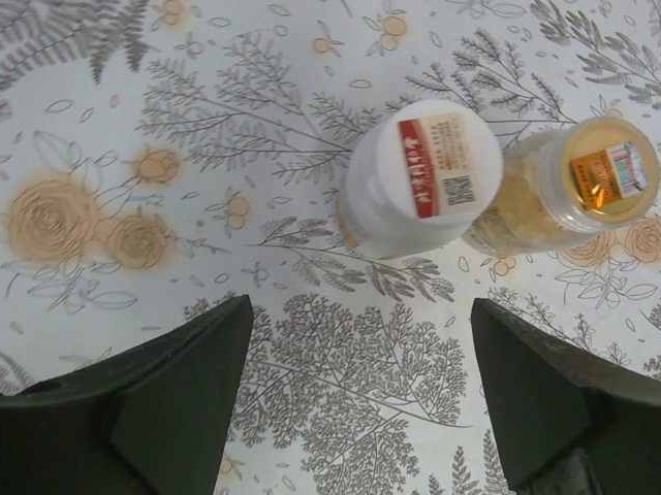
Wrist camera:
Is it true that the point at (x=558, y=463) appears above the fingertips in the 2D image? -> No.
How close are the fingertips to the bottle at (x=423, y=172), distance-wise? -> 5 cm away.
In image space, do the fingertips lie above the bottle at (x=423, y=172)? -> No.
